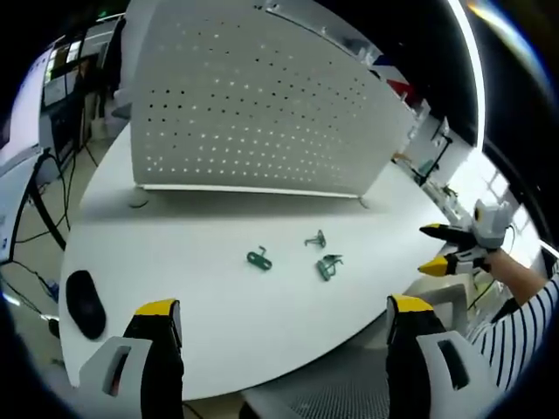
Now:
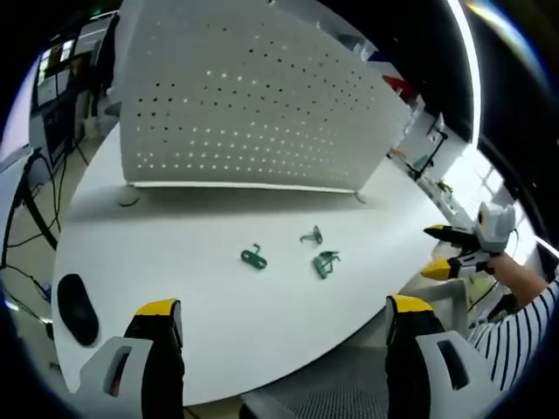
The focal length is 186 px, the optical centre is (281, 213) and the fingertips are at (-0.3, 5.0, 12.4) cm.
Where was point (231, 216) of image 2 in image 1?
[237, 219]
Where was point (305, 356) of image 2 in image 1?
[306, 355]
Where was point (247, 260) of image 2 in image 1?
[253, 262]
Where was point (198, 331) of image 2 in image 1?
[202, 328]
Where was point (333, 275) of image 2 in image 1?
[335, 277]
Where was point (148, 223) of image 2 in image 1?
[156, 225]
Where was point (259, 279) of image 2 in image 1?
[263, 280]
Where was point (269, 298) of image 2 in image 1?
[273, 298]
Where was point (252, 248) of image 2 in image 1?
[258, 250]
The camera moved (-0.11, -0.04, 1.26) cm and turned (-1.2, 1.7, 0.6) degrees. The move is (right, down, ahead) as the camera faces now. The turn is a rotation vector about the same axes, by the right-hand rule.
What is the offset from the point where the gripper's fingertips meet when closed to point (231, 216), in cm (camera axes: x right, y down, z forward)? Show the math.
In image 1: (237, 219)
Lens distortion: small
With the camera's turn undone = (237, 219) rotated by (1.2, -1.7, -0.6) degrees = (231, 216)
Disparity in x = 231 - 231 = 0 px, too small to triangulate
Depth ≈ 34.9 cm
Right of the camera ≈ -9.8 cm
Down from the camera ≈ 0.4 cm
From the fingertips = (right, down, depth) - fingertips = (-9.8, 0.4, 34.9) - (-0.3, 5.0, 12.4) = (-9.5, -4.6, 22.5) cm
Between the fingers? no
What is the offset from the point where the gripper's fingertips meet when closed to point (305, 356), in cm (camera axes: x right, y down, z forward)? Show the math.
In image 1: (306, 355)
Lens distortion: too large to triangulate
Depth ≈ 21.1 cm
Right of the camera ≈ 3.4 cm
Down from the camera ≈ 20.9 cm
From the fingertips = (right, down, depth) - fingertips = (3.4, 20.9, 21.1) - (-0.3, 5.0, 12.4) = (3.7, 15.9, 8.7) cm
Between the fingers? no
